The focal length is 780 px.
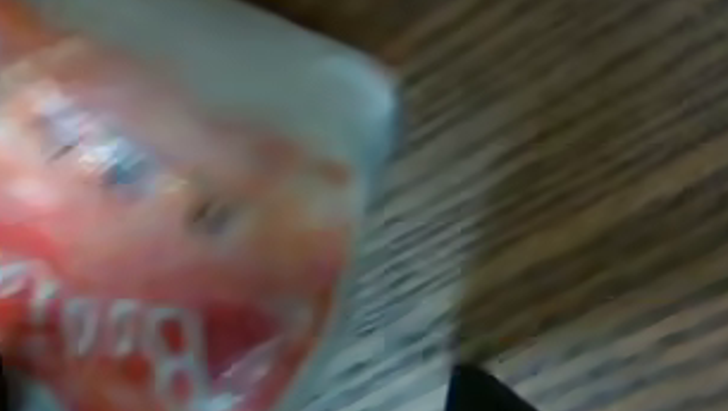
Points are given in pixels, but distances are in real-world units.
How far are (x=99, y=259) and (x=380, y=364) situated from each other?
0.152ft

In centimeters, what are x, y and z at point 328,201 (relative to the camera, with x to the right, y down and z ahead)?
(-0.4, 0.0, 7.4)

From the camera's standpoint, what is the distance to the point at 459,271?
9.9 centimetres

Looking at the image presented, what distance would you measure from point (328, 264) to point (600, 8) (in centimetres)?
3.8

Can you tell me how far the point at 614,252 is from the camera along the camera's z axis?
0.313 ft

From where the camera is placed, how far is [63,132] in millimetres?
69

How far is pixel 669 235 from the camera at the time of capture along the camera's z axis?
0.307 feet

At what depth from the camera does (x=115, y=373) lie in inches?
3.10

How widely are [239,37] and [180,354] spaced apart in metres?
0.032

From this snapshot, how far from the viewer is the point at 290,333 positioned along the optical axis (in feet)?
0.249

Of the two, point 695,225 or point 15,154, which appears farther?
point 695,225

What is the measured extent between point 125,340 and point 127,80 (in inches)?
1.04

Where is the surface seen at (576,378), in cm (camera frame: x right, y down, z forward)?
(2.5, 2.1, 10.4)

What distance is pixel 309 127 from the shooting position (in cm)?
7.5

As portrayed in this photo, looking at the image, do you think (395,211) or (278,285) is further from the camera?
(395,211)

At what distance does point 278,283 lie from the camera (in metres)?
0.074
